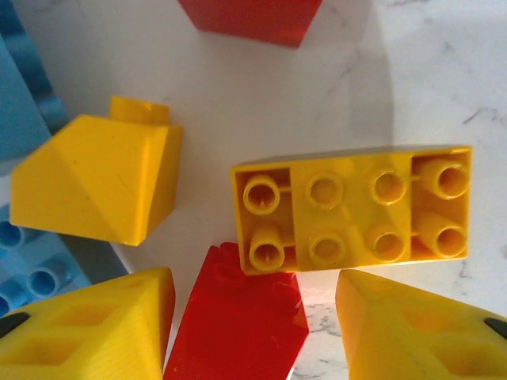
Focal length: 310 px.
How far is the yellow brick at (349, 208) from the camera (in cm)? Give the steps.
Real size ≈ 6.1 cm
Opposite edges: (236, 218), (468, 199)
Size in pixels = sqrt((468 - 236)^2 + (218 - 199)^2) = 233 px
Depth = focal length * real size / size in pixels = 310 * 6.1 / 233 = 8.1 cm
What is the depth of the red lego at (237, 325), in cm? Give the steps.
Real size ≈ 3.0 cm
Opposite edges: (187, 307), (300, 348)
Size in pixels = sqrt((300 - 187)^2 + (348 - 307)^2) = 120 px
Depth = focal length * real size / size in pixels = 310 * 3.0 / 120 = 7.8 cm
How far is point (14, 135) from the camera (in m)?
0.070
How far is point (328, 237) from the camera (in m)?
0.082
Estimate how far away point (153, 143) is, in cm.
7.1
